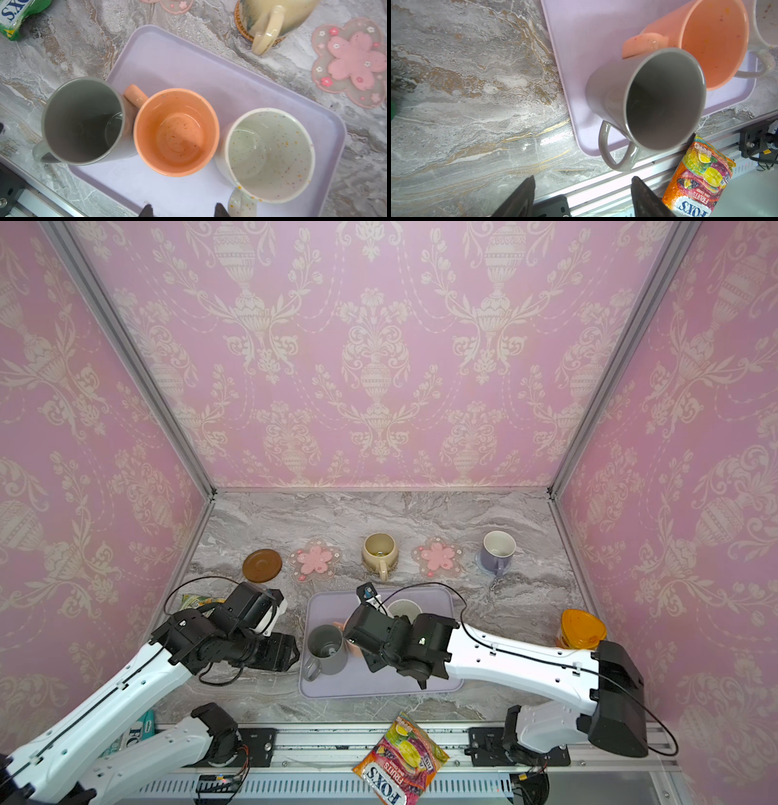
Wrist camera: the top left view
- the speckled white mug at (269,155) left or right of hand: Right.
- the speckled white mug at (269,155) forward separation from the jaw tips along the gripper's pointing direction: 0.128 m.
